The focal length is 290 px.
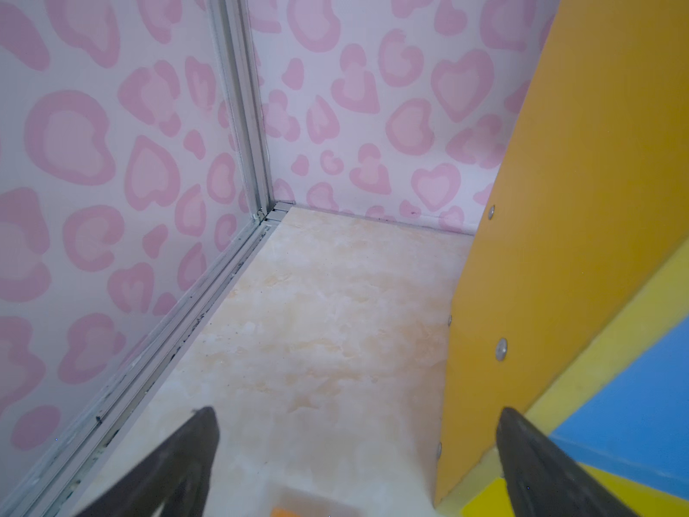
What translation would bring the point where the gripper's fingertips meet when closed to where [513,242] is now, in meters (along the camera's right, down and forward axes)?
(0.096, -0.059, 0.070)

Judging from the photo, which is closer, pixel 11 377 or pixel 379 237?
pixel 11 377

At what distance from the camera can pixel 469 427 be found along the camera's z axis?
0.550 feet

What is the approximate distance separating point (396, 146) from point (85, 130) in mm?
349

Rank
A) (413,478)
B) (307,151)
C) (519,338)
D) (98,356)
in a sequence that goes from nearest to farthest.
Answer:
(519,338) → (413,478) → (98,356) → (307,151)

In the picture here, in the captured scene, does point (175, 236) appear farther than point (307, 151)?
No

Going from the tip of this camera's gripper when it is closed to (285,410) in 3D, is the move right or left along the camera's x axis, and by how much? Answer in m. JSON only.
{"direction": "left", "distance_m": 0.055}

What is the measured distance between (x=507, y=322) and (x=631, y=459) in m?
0.062

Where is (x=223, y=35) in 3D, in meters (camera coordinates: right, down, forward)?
(-0.152, -0.263, 0.371)

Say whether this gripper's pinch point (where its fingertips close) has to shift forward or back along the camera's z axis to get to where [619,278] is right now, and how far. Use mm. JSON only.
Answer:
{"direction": "back", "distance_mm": 22}

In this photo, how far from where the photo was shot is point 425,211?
1.549 ft

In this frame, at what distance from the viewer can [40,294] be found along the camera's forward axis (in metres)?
0.247

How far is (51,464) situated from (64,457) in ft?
0.040

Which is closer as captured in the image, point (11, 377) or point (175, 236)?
point (11, 377)

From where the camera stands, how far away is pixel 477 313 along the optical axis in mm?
207

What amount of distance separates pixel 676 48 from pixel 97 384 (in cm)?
44.8

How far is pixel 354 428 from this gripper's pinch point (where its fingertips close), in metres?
0.174

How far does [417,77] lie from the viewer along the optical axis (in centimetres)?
37.0

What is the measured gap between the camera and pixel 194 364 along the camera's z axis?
0.289 m

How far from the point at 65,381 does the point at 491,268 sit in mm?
382

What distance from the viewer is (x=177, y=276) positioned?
387 mm

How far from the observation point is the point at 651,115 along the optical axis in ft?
0.240

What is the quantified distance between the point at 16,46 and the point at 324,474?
364 mm

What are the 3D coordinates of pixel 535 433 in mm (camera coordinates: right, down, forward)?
(51, 44, 76)

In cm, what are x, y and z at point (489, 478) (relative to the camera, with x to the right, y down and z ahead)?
(7.5, 10.6, 14.6)

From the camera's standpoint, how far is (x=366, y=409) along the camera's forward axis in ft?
0.842

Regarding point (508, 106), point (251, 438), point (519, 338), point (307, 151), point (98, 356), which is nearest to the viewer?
point (519, 338)
